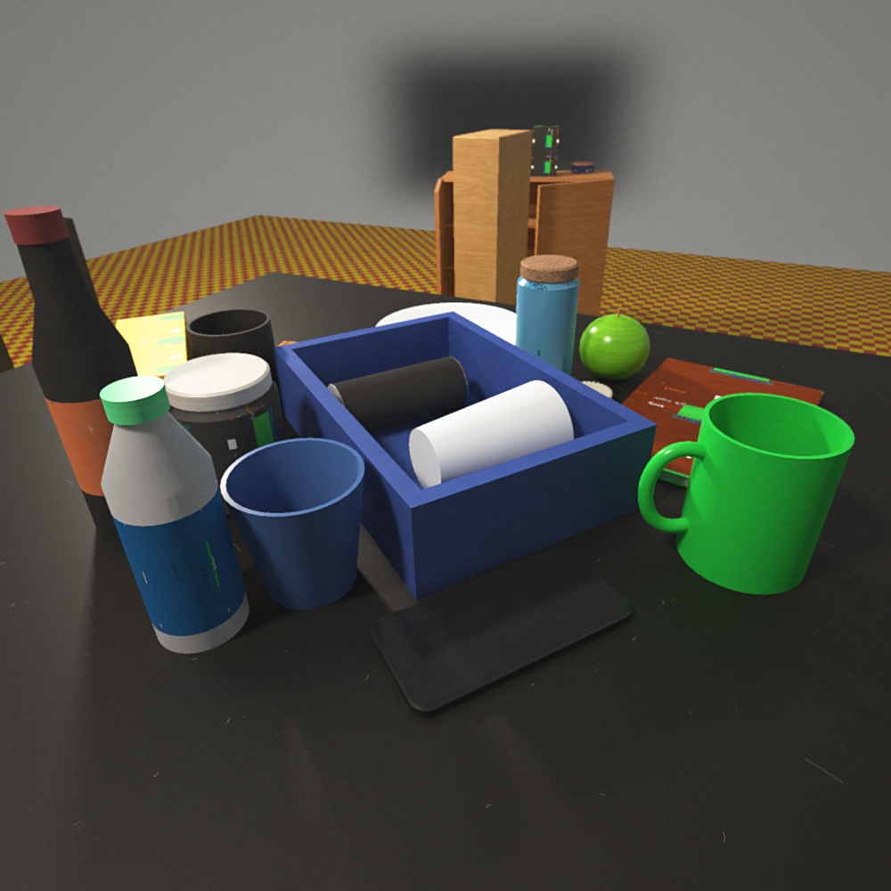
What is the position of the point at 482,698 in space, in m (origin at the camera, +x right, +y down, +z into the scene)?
(0.020, 0.140, 0.341)

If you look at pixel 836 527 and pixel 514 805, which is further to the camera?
pixel 836 527

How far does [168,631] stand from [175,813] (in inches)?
4.08

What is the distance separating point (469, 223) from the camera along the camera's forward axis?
1814 millimetres

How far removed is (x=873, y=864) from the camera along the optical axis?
0.267m

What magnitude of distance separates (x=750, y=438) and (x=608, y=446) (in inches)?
4.00

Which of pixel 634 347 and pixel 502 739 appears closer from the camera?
pixel 502 739

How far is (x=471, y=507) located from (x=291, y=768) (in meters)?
0.176

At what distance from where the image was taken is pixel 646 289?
386.6 centimetres

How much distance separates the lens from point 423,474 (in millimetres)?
484

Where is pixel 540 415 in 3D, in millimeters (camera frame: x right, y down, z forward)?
(74, -23, 481)

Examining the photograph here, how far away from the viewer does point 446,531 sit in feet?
1.287

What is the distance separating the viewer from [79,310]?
1.302ft

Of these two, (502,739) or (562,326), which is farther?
(562,326)

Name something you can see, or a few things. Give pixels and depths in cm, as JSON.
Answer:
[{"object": "mug", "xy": [752, 491], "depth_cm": 37.1}, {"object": "bottle", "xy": [71, 349], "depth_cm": 39.6}]

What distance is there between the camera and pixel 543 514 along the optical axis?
43.2 centimetres

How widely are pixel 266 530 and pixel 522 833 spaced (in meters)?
0.202

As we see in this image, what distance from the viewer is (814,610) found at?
1.285 feet
